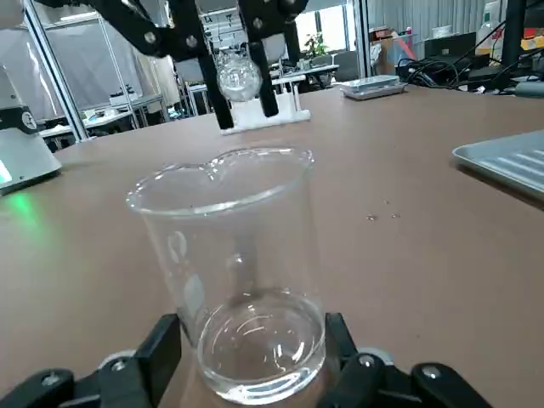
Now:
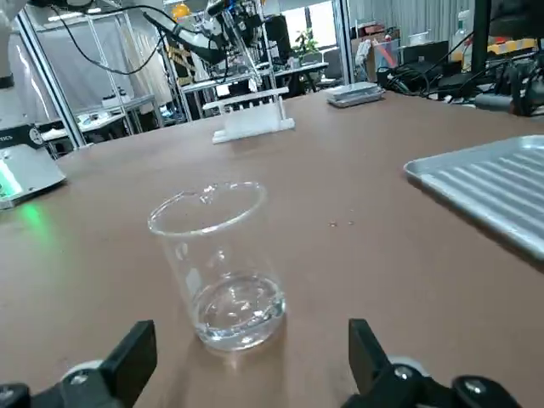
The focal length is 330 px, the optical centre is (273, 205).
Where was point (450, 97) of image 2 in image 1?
[483, 88]
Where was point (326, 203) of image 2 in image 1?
[360, 193]
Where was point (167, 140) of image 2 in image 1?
[174, 133]
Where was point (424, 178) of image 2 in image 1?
[482, 164]
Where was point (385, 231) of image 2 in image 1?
[443, 226]
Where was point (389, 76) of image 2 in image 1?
[411, 69]
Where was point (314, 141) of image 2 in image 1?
[335, 131]
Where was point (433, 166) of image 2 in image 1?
[489, 152]
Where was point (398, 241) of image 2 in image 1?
[465, 239]
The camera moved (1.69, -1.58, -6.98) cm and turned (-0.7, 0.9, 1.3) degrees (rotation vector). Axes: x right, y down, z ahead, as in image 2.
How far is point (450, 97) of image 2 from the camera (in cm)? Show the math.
In image 1: (483, 88)
Lens distortion: small
Without the rotation = (483, 88) rotated by (0.7, -0.9, -1.3) degrees = (474, 80)
Parallax in x = 474 − 450 = 24 px
Pixels from centre = 474 − 273 = 201 px
Depth = (focal length × move right − pixels from centre × move ahead) / parallax = (330 × 1.69 − 201 × (-6.98)) / 24 = (557.7 − (-1402.98)) / 24 = 1960.68 / 24 = 81.7 cm
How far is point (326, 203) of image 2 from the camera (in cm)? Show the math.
In image 1: (360, 193)
Lens distortion: small
Without the rotation = (360, 193) rotated by (0.7, -0.9, -1.3) degrees = (354, 187)
Parallax in x = 354 − 326 = 28 px
Pixels from centre = 354 − 273 = 81 px
Depth = (focal length × move right − pixels from centre × move ahead) / parallax = (330 × 1.69 − 81 × (-6.98)) / 28 = (557.7 − (-565.38)) / 28 = 1123.08 / 28 = 40.1 cm
